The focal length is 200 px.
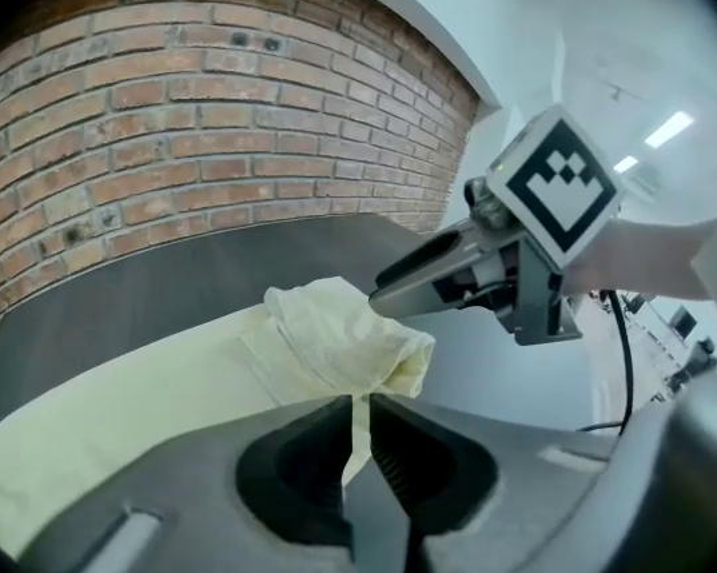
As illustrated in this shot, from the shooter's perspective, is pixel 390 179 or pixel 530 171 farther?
pixel 390 179

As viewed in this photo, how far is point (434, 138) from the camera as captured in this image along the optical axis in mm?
744

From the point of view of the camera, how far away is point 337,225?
22.64 inches

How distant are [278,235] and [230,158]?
0.212m

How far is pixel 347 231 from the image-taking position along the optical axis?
1.786ft

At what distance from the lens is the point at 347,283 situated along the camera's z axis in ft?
1.116

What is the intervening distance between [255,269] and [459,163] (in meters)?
1.184

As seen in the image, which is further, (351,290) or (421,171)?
(421,171)

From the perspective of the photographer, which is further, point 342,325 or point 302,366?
point 342,325

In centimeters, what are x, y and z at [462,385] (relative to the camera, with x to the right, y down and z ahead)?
(12.5, 11.8, 21.0)

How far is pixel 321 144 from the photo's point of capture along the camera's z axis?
1.605ft

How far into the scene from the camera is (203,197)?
373 millimetres

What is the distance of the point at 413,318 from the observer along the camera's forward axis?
295mm

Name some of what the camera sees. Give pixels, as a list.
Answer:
- pants (136,402)

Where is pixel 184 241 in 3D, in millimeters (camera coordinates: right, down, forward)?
(-398, -110, 379)

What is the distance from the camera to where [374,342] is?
240 mm

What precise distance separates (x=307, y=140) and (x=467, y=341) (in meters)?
0.579

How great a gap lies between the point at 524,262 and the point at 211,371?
0.278 meters
